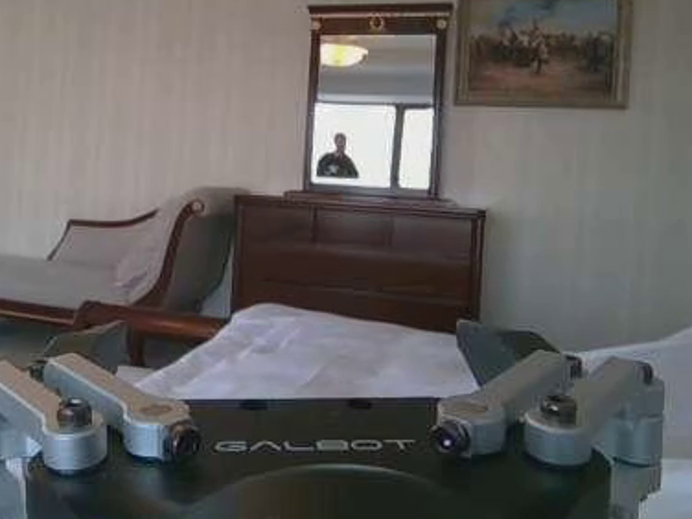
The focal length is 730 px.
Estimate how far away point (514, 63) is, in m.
3.553
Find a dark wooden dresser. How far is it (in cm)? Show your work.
Location: (357, 258)
Edge pixels: (235, 249), (480, 269)
Size in the image = √((480 − 235)² + (269 − 249)²) = 246 px
True size ≈ 112.3 cm
Distance from the camera = focal length × true size / size in the image = 730 × 112.3 / 246 = 333.2 cm
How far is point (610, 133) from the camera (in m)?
3.415
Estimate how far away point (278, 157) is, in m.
3.902
